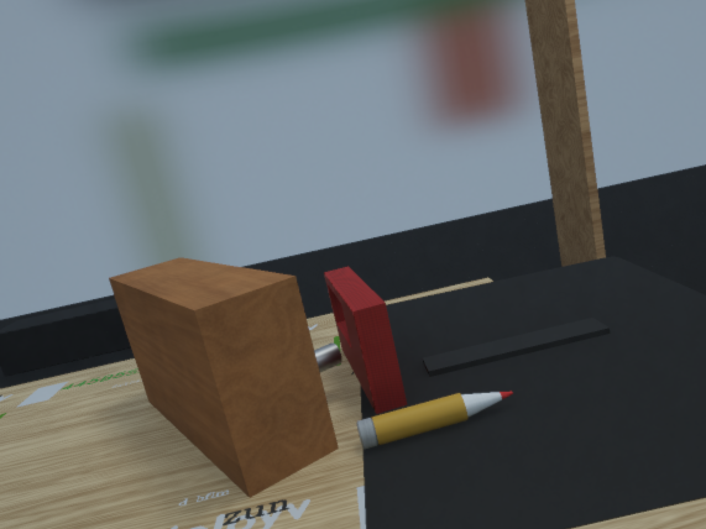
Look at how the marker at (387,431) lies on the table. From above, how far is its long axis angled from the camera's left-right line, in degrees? 7
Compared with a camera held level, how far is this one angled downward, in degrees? 12
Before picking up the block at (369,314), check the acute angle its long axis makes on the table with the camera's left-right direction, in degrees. 79
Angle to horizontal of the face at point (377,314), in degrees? 90
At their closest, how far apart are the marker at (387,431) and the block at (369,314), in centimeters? 3.0
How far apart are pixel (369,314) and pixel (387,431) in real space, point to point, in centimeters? 7.6
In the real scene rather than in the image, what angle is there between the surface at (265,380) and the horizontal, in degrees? 90
